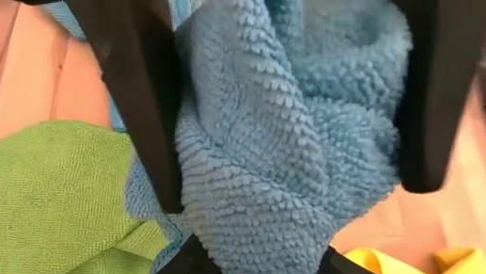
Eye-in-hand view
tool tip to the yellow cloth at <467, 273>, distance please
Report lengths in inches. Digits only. 10.4
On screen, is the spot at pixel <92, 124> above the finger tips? yes
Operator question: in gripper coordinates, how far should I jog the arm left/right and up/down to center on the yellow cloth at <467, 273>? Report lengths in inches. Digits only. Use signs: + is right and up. (8.0, -4.7)
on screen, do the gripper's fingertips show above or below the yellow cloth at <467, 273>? above
